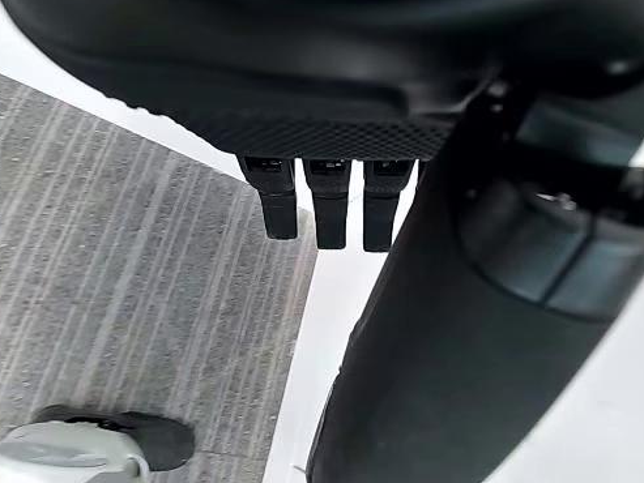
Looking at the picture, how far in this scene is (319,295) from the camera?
0.659 meters

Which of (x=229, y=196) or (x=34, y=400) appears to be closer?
(x=34, y=400)

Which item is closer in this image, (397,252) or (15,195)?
(397,252)

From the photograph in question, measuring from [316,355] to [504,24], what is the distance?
0.575 meters

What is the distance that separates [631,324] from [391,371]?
22.7 centimetres

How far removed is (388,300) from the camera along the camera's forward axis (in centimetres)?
5.9

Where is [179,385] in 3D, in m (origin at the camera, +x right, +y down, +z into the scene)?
(-0.209, 0.214, 0.581)

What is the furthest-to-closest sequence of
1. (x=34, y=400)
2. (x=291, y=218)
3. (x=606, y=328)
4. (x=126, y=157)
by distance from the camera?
(x=126, y=157)
(x=34, y=400)
(x=291, y=218)
(x=606, y=328)

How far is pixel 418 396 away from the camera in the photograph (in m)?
0.058

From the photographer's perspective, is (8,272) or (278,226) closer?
(278,226)

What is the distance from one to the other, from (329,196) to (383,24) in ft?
0.327

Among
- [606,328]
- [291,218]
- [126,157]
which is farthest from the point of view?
[126,157]

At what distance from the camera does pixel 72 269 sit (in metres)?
0.569

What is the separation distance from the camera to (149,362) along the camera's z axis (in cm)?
57.5

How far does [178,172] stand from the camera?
666 millimetres

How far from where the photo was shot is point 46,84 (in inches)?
23.80

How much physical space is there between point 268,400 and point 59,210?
41.2 centimetres

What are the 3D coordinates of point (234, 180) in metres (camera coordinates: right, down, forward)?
(-0.149, -0.105, 0.703)

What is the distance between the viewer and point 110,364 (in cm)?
55.5

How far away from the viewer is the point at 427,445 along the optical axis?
0.063 m

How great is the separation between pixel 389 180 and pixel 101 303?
0.571m

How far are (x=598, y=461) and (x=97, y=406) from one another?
1.896ft

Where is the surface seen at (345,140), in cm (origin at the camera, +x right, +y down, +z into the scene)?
(0.5, -1.9, 7.6)
